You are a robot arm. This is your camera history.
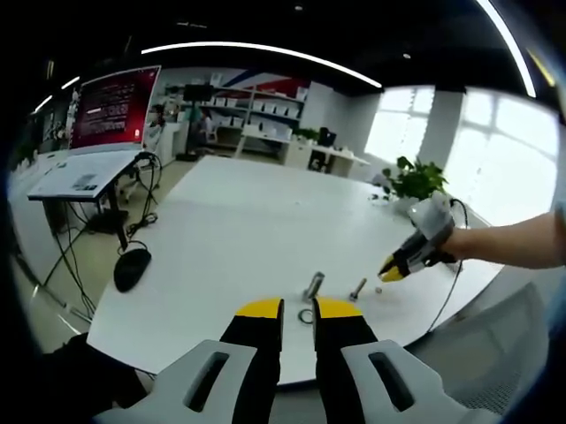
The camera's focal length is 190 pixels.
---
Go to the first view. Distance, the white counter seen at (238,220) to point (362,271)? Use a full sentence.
The white counter seen at (238,220) and point (362,271) sit about 37.1 cm from each other.
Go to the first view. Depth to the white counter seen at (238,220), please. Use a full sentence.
Along the camera's viewing axis, the white counter seen at (238,220) is 53.1 cm out.
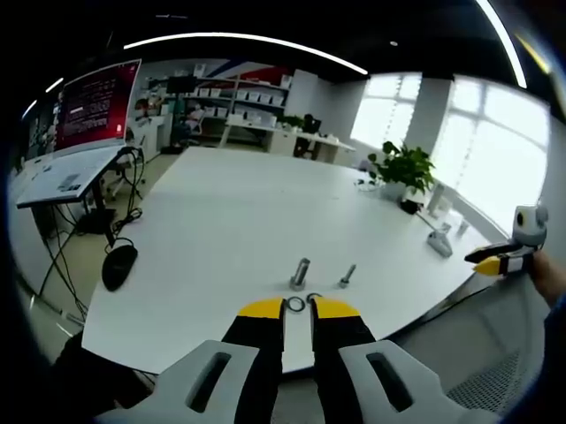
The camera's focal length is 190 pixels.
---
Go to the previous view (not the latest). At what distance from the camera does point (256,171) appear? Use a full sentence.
The camera sees point (256,171) at a depth of 101.5 cm.
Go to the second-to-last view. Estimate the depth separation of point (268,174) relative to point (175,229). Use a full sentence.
Along the optical axis, point (268,174) is offset behind point (175,229) by 58.5 cm.
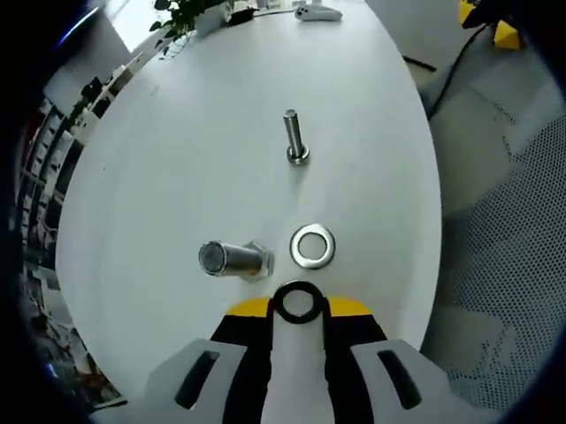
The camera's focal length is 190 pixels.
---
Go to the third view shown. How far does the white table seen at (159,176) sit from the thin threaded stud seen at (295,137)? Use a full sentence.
The distance separating the thin threaded stud seen at (295,137) and the white table seen at (159,176) is roughly 19.6 cm.
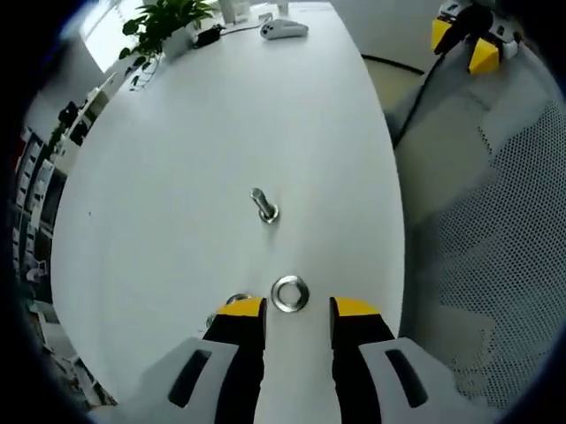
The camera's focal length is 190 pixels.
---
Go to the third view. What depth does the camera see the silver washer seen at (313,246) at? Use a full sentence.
The depth of the silver washer seen at (313,246) is 15.3 cm.
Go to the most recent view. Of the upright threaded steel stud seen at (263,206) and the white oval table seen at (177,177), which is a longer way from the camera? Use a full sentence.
Comparing the white oval table seen at (177,177) and the upright threaded steel stud seen at (263,206), the more distant object is the white oval table.
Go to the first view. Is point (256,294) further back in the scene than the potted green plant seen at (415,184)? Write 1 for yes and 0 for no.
0
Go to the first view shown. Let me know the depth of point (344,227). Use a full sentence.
From the lens, point (344,227) is about 65.5 cm away.
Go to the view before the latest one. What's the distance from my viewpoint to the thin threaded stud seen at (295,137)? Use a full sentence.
The thin threaded stud seen at (295,137) appears at a camera distance of 13.7 cm.
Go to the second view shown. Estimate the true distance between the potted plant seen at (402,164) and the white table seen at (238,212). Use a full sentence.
The distance separating the potted plant seen at (402,164) and the white table seen at (238,212) is roughly 89.6 cm.
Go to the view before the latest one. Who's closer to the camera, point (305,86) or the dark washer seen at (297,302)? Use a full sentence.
Comparing how far point (305,86) and the dark washer seen at (297,302) are from the camera, the nearer is the dark washer seen at (297,302).
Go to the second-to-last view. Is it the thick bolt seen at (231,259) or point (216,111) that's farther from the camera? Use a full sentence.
Between the thick bolt seen at (231,259) and point (216,111), the greater distance from the camera belongs to point (216,111).
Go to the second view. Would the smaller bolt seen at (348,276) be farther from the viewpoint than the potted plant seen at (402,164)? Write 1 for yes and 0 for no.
0
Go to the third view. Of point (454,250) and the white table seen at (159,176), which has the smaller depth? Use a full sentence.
Of the two, point (454,250) and the white table seen at (159,176), the one nearest the camera is point (454,250).
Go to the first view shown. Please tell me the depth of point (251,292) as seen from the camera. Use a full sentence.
Seen from the camera, point (251,292) lies at a depth of 32.6 cm.
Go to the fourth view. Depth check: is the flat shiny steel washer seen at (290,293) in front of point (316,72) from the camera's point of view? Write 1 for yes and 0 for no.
1
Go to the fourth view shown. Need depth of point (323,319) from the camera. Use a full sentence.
The camera sees point (323,319) at a depth of 16.6 cm.
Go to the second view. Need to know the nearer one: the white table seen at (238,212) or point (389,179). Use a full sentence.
When the white table seen at (238,212) and point (389,179) are compared by distance to the camera, the closer is the white table seen at (238,212).
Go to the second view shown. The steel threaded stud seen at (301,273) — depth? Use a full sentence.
The range from the camera to the steel threaded stud seen at (301,273) is 32.8 cm.
